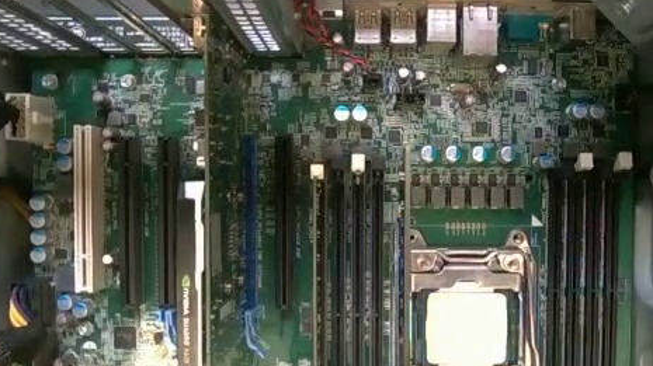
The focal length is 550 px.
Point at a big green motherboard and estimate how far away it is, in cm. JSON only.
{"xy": [312, 222], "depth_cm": 29.5}
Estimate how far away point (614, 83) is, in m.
0.294
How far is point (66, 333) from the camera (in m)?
0.295
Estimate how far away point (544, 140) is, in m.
0.293
